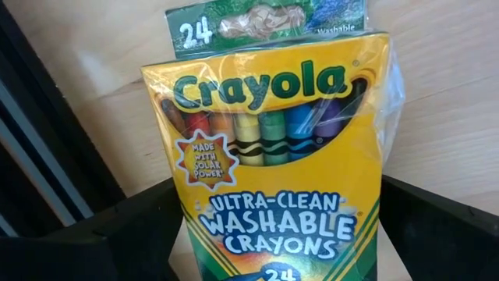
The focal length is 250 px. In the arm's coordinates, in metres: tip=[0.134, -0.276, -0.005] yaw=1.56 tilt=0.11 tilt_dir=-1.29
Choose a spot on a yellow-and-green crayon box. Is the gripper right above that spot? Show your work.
Yellow-and-green crayon box: pixel (268, 156)
Where the gripper would land: (275, 187)
Offset right in the picture ≈ -0.002 m
Offset up in the picture ≈ 0.025 m
Picture right, in the arm's axes = (cos(yaw), sin(yaw)) = (cos(1.56), sin(1.56)) = (0.011, 1.000)
Picture up, in the arm's axes = (-sin(yaw), cos(yaw)) = (-1.000, 0.011)
Move = offset right * picture right + offset up * picture up = -0.002 * (0.011, 1.000) + 0.025 * (-1.000, 0.011) = (-0.025, -0.002) m
New position = tip + move = (0.134, -0.276) + (-0.025, -0.002) = (0.109, -0.278) m
Distance to move = sqrt((-0.025)^2 + (-0.002)^2) = 0.025 m
Lined up (within 0.02 m)? 0.025 >= 0.02, so no
